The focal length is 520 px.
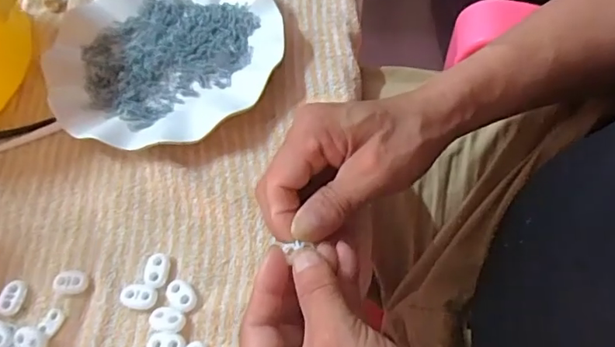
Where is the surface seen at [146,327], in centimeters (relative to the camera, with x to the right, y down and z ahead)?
(-9.9, 9.4, 32.9)

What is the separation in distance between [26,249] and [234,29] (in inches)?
8.67

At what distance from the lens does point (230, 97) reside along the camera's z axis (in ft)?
1.30

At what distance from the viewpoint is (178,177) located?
37.3 cm

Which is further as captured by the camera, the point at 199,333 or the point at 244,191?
the point at 244,191

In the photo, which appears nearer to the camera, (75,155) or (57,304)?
(57,304)

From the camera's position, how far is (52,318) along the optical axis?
341 millimetres

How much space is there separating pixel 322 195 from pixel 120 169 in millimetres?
173

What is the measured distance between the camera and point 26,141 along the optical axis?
0.41m

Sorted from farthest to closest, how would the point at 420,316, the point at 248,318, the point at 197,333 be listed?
the point at 420,316, the point at 197,333, the point at 248,318

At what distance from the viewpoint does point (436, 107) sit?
0.31 m

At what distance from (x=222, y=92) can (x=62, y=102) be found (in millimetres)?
117

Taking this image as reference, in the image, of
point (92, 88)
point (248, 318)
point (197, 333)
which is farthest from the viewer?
point (92, 88)

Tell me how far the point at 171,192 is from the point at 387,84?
19.3cm

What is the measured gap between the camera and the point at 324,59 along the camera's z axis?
417 millimetres

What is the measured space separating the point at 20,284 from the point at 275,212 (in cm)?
18.1

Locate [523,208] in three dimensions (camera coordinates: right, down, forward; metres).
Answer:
(0.154, 0.025, 0.365)

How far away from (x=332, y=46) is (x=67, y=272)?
0.25 metres

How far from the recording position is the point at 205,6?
443mm

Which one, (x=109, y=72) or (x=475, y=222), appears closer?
(x=475, y=222)

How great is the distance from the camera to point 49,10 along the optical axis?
476 millimetres

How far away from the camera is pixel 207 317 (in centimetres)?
32.7

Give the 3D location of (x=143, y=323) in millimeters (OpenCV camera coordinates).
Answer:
(-101, 92, 332)
